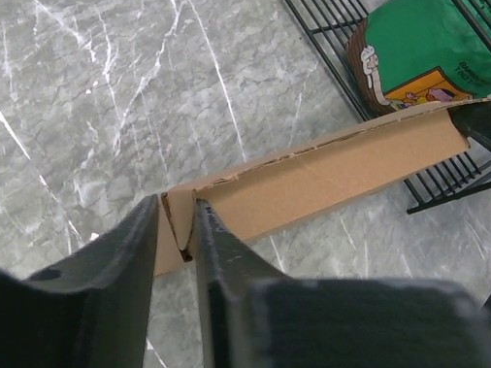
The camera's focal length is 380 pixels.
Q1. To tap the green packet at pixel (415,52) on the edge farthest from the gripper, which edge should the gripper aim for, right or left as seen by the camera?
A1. right

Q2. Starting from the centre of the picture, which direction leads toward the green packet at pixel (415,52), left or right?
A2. right

